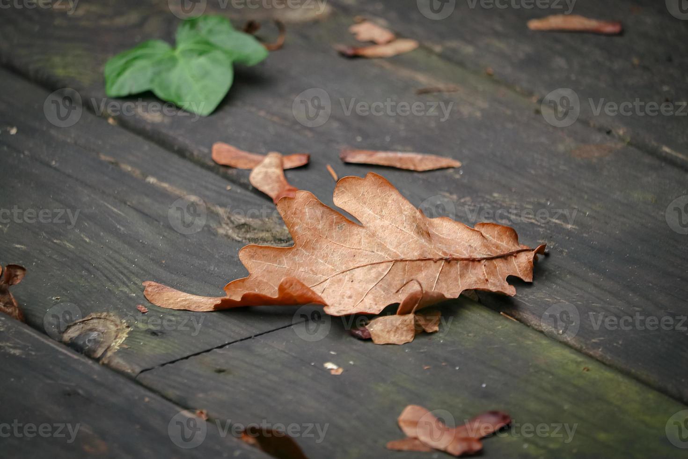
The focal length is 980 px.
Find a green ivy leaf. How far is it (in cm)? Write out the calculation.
Location: (186, 65)
Edge pixels: (106, 83), (264, 48)
Size in pixels = sqrt((264 - 106)^2 + (83 - 48)^2) = 162 px
True size ≈ 6.3 cm
Distance from the camera = focal length * true size / size in pixels = 980 * 6.3 / 162 = 38.1 cm
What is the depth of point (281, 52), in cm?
41.3
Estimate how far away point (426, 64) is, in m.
0.411
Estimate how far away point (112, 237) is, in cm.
31.0
